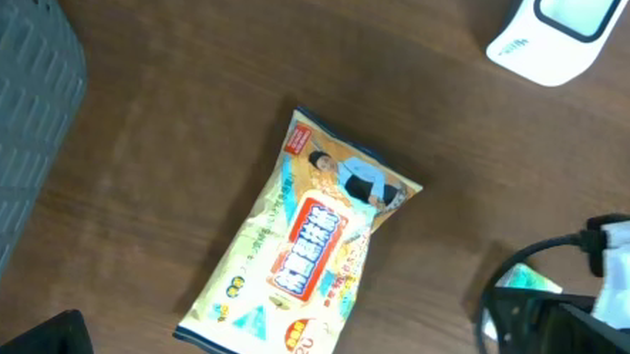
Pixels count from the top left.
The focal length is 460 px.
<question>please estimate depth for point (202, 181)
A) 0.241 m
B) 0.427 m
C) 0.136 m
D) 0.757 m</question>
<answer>B)</answer>
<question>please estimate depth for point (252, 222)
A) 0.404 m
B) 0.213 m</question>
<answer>A)</answer>
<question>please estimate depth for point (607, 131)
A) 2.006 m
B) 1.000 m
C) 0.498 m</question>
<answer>C)</answer>
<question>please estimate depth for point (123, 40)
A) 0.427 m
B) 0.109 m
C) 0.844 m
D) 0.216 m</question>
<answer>A)</answer>
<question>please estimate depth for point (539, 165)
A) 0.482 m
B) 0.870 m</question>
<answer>A)</answer>
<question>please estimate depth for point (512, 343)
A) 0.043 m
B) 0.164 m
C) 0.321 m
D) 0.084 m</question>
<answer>C)</answer>
